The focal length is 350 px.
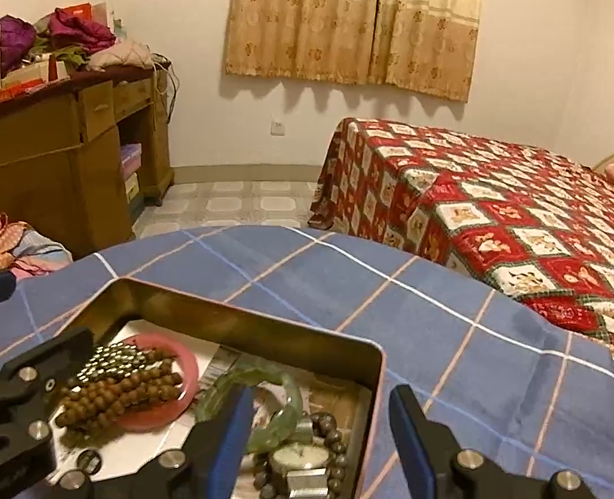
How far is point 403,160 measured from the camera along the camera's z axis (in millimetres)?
759

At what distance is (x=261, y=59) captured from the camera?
1.779m

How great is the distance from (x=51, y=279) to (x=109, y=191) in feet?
3.200

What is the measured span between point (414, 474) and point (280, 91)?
2.150m

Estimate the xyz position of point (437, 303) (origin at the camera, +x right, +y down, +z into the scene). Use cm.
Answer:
(11.7, 4.6, 29.5)

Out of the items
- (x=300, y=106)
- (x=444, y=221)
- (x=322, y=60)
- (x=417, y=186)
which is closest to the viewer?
(x=444, y=221)

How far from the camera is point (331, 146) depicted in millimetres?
1362

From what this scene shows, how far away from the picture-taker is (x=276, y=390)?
0.211 meters

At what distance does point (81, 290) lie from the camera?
273mm

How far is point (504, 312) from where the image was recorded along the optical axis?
283 millimetres

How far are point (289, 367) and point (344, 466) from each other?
8.2 centimetres

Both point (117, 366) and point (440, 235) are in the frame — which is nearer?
point (117, 366)

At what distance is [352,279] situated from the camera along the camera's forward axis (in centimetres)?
31.8

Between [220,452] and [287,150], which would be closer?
[220,452]

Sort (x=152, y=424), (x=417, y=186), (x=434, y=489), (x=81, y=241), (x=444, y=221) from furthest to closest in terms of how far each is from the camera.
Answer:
(x=81, y=241), (x=417, y=186), (x=444, y=221), (x=152, y=424), (x=434, y=489)

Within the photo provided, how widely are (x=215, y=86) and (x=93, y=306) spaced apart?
1.996m

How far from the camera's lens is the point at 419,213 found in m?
0.629

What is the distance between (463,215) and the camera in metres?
0.522

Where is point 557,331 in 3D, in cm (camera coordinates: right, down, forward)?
(22.2, 6.3, 24.5)

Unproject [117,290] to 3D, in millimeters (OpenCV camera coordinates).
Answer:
(-141, 26, 231)

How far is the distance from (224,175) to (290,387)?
6.996 feet

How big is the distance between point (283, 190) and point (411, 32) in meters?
1.276

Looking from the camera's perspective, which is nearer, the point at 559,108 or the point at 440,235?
the point at 440,235
